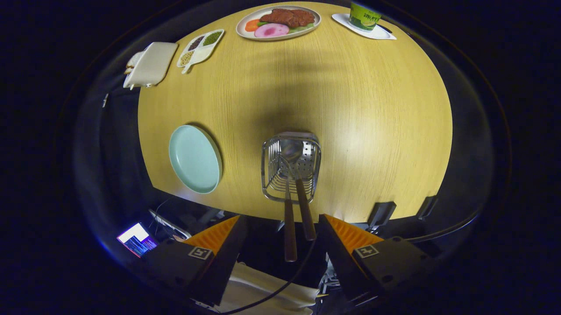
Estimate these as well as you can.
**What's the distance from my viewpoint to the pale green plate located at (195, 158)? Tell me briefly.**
34.4 cm or so.

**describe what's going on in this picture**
a gripper with orange and black fingers is facing a light wooden table, seen through a fisheye lens. a wire basket holding metal utensils with brown handles sits in front of it, with a pale blue-green dish off to the left. at the far side there's a plate of food, a sectioned tray and a green cup.

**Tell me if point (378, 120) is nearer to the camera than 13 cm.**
no

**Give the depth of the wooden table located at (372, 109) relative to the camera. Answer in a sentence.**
Its depth is about 21.0 cm.

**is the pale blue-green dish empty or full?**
empty

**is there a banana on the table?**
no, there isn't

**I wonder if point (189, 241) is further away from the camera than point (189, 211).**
no

